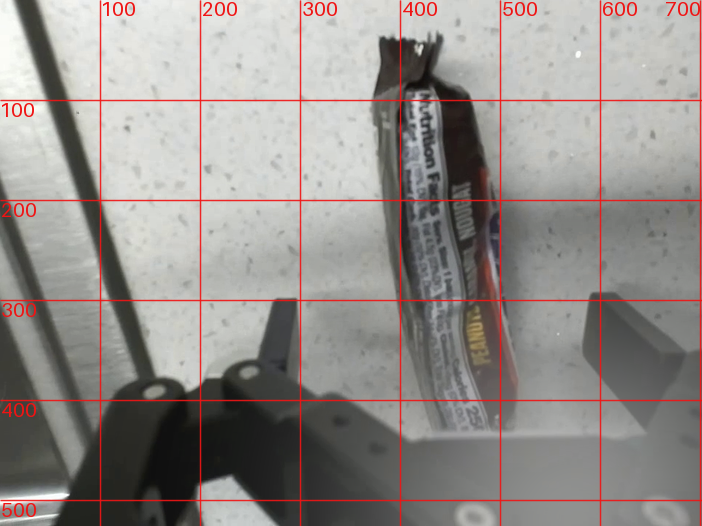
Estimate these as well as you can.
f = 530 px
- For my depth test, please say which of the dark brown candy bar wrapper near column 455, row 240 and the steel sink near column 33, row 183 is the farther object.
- The steel sink is the more distant one.
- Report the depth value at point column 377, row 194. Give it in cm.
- 16.9cm.
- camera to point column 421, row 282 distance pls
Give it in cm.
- About 15.2cm.
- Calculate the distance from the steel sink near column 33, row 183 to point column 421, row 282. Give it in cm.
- Estimated: 12.8cm.
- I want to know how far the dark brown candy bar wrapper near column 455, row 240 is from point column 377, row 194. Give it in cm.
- roughly 3.3cm
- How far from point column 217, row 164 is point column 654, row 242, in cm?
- Around 14.1cm, point to point.
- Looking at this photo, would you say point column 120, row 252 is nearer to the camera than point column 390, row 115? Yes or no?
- no
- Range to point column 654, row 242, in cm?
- Roughly 17.2cm from the viewpoint.
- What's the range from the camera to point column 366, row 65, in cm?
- Maybe 15.6cm.
